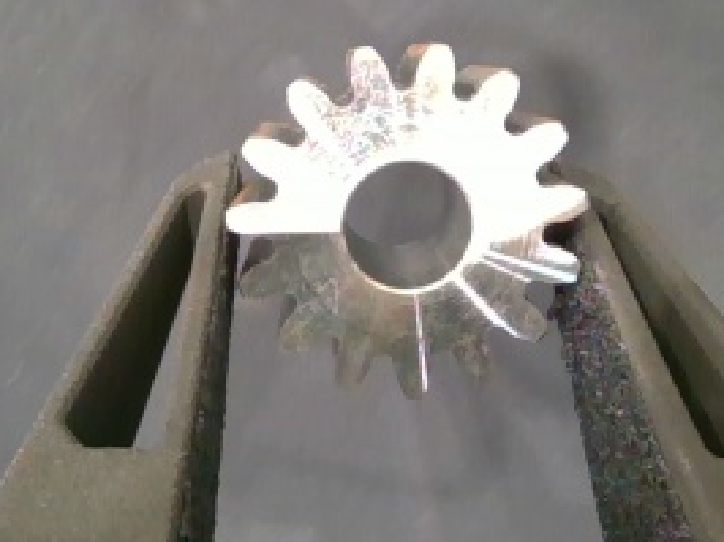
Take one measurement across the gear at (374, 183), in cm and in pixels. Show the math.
Real size: about 3.9 cm
Endpoints: (288, 92), (518, 336)
Size in pixels = sqrt((518 - 288)^2 + (336 - 92)^2) = 335 px
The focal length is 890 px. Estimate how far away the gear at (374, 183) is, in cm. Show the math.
Distance from the camera = focal length * real size / size in pixels = 890 * 3.9 / 335 = 10.4 cm
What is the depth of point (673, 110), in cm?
18.3
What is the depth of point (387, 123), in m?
0.10
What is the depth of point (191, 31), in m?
0.19
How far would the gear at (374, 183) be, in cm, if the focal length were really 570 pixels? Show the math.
Distance from the camera = focal length * real size / size in pixels = 570 * 3.9 / 335 = 6.6 cm
